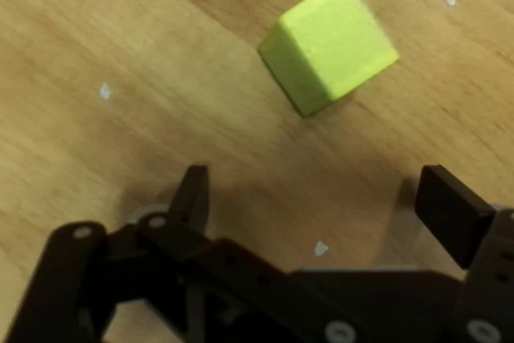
Is the breadth of the box smaller than 2 cm?
Answer: Nope.
Give me the depth of the box.
Answer: 13 cm.
